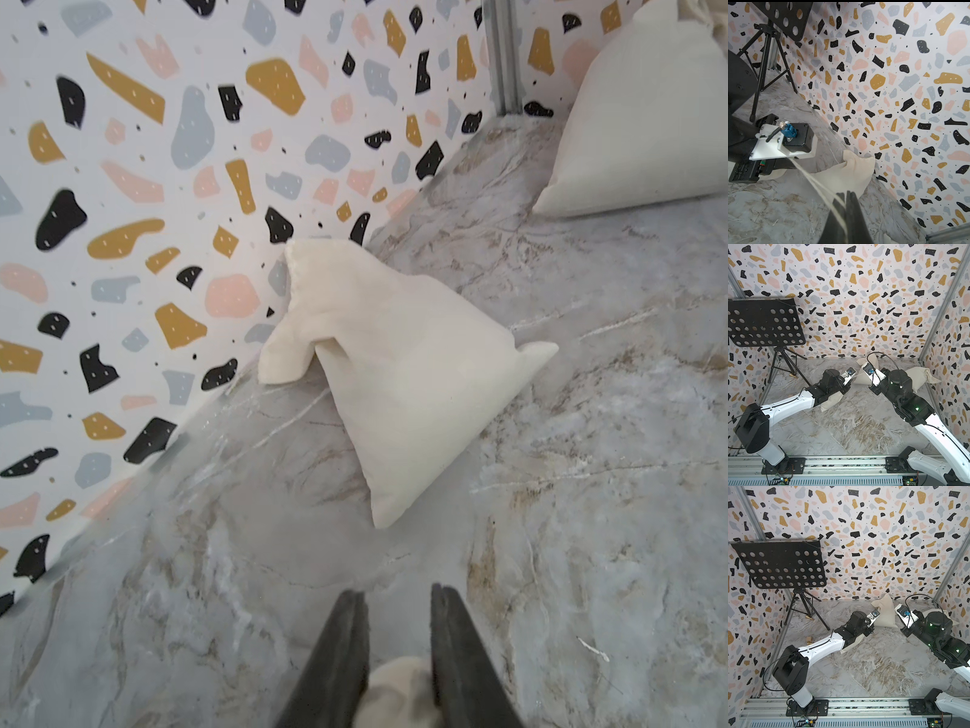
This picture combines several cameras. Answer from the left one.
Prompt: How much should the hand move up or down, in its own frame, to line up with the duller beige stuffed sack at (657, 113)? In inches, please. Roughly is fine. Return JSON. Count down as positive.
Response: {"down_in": -5}

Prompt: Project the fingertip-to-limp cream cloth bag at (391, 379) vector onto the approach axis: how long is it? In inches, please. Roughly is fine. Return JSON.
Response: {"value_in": 8}

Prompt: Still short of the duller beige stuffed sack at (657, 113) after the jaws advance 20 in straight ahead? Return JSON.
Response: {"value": false}

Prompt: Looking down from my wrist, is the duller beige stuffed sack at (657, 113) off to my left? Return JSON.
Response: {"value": false}

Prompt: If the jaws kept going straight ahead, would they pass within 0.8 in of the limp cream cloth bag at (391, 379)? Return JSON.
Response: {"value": false}

